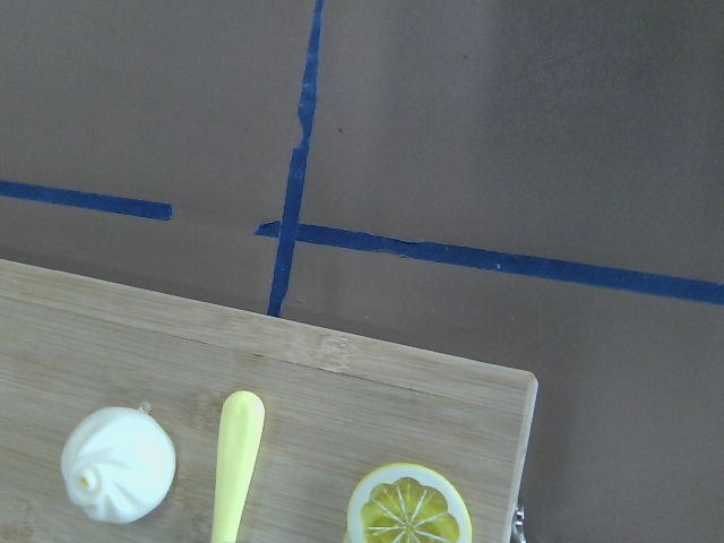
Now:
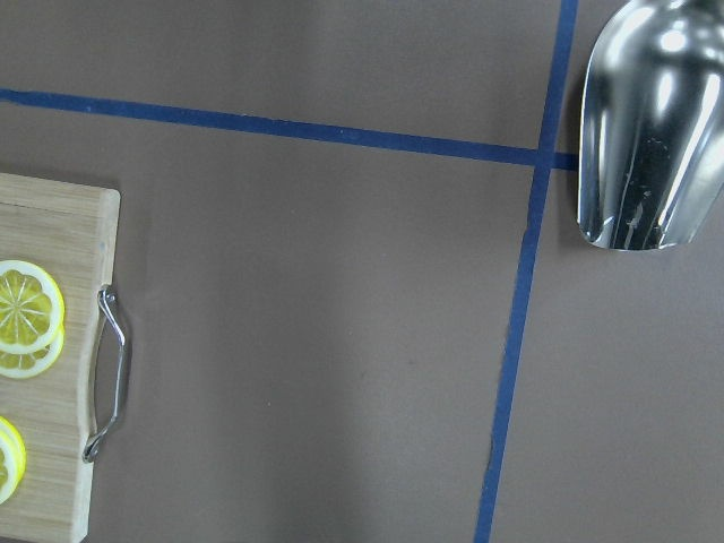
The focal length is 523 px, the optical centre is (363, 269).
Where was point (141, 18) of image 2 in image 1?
[580, 156]
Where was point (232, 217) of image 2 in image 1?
[696, 420]
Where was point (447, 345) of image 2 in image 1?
out of view
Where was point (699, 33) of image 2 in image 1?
out of view
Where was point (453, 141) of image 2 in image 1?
out of view
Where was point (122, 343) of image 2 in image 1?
out of view
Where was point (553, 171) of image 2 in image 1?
out of view
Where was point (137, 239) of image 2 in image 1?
[554, 437]
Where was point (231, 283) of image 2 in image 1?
[688, 510]
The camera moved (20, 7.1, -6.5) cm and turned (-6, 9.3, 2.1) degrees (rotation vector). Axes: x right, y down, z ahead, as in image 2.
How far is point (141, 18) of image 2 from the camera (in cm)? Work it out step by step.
Same point in image 1: (580, 156)
Lens distortion: small
Without the rotation = (580, 156) rotated by (6, -9.3, -2.1) degrees = (486, 98)
Parallax in x = 486 - 141 = 345 px
Pixels from centre = 486 - 363 = 123 px
Depth = (focal length · move right - pixels from centre · move ahead) / parallax = (523 · 20 - 123 · (-6.5)) / 345 = (10460 - (-799.5)) / 345 = 11259.5 / 345 = 32.6 cm
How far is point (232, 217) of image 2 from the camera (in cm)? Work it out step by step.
Same point in image 1: (696, 420)
Lens distortion: small
Without the rotation = (696, 420) rotated by (6, -9.3, -2.1) degrees = (585, 343)
Parallax in x = 585 - 232 = 353 px
Pixels from centre = 585 - 363 = 222 px
Depth = (focal length · move right - pixels from centre · move ahead) / parallax = (523 · 20 - 222 · (-6.5)) / 353 = (10460 - (-1443)) / 353 = 11903 / 353 = 33.7 cm
